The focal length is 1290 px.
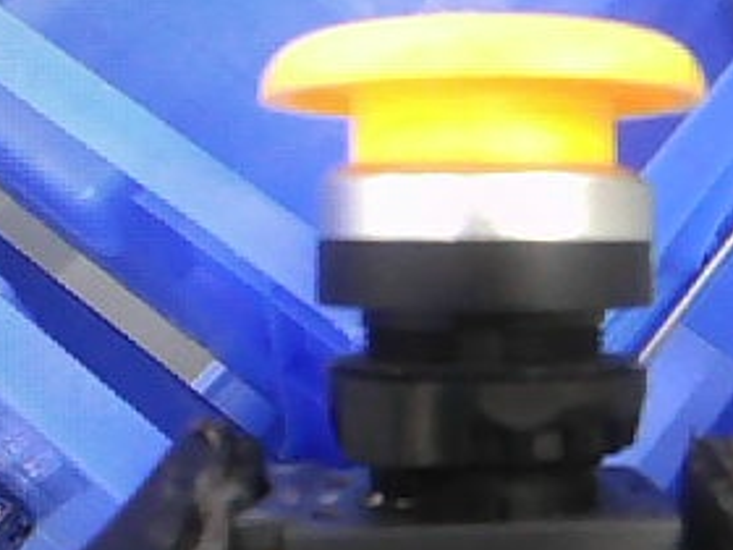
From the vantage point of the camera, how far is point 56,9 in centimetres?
50.0

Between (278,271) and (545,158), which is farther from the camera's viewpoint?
(278,271)

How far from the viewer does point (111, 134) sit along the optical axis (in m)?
0.305

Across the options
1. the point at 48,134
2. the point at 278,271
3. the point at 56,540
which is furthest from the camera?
the point at 56,540

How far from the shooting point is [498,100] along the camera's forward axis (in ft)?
0.338

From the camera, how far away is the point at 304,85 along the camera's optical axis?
0.344ft

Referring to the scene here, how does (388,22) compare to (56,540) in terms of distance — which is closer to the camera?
(388,22)

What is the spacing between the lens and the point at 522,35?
9.8cm

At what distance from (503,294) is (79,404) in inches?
7.54

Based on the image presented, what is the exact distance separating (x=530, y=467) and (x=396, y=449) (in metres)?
0.011

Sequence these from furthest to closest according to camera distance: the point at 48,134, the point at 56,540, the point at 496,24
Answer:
the point at 56,540 > the point at 48,134 > the point at 496,24

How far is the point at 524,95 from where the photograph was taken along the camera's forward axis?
0.103 meters

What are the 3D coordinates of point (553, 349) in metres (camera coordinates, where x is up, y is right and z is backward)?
(-0.006, 0.015, -0.105)

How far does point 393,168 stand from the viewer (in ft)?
0.341

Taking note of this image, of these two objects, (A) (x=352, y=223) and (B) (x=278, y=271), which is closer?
(A) (x=352, y=223)

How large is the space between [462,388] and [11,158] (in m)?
0.257

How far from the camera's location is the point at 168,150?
0.994 feet

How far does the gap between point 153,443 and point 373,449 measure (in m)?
0.172

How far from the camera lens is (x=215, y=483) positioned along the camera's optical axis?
0.103 metres

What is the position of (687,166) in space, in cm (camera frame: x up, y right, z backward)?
(2.7, 8.0, -31.6)

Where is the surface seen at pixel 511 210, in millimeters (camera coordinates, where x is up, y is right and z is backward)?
(5, 11, -101)

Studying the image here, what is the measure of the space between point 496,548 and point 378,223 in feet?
0.089

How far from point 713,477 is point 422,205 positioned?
0.031 metres
